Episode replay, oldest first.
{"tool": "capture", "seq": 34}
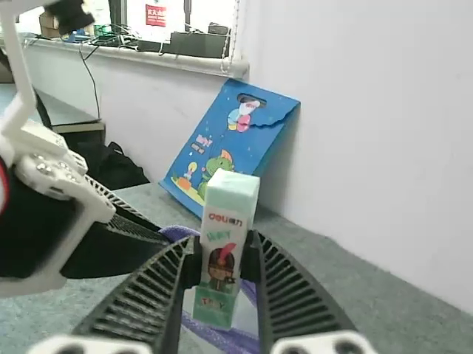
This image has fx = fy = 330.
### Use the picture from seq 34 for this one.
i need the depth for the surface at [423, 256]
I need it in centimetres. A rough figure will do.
45 centimetres.

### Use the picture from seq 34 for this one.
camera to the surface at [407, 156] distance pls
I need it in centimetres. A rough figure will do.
45 centimetres.

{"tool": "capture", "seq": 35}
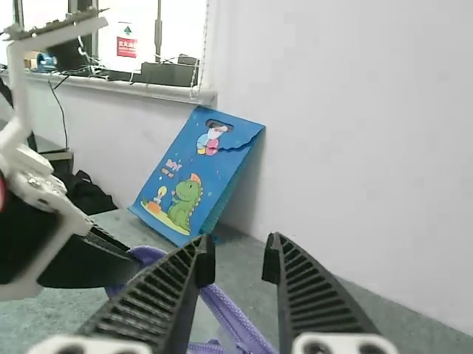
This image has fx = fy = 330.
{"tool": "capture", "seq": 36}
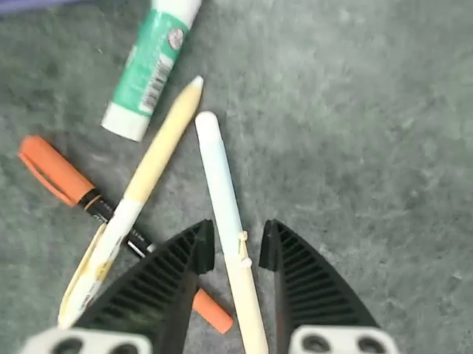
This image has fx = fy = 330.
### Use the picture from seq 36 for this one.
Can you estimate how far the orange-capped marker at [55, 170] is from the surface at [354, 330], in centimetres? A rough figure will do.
15 centimetres.

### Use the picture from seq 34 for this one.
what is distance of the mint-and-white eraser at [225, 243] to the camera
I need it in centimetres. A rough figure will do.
12 centimetres.

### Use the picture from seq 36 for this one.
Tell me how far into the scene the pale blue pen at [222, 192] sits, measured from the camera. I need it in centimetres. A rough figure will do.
16 centimetres.

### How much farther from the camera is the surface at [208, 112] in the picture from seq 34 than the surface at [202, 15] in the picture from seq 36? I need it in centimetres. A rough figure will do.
48 centimetres.

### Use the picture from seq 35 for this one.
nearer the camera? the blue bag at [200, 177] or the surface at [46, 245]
The surface at [46, 245].

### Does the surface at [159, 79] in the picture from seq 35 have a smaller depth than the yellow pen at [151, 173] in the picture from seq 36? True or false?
False.

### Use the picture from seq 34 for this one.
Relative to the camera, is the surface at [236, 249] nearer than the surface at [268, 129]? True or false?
True.

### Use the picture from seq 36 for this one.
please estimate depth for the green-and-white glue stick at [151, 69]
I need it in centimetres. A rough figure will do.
15 centimetres.

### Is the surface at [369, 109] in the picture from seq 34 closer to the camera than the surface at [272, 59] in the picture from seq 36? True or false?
False.

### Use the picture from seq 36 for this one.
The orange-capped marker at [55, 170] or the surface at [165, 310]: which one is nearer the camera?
The surface at [165, 310].

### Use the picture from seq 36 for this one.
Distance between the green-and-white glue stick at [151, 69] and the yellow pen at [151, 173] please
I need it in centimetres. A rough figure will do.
5 centimetres.

